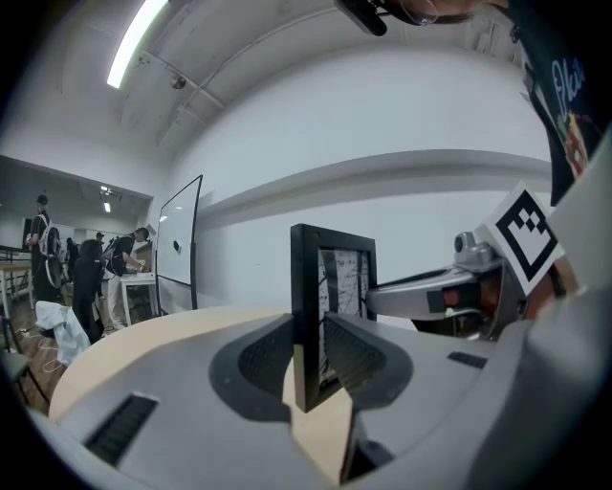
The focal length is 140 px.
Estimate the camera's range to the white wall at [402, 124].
51.0 cm
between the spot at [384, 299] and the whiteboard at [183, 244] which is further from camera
the whiteboard at [183, 244]
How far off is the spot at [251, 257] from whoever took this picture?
103.9 cm
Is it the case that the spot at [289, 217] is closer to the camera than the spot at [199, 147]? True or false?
true
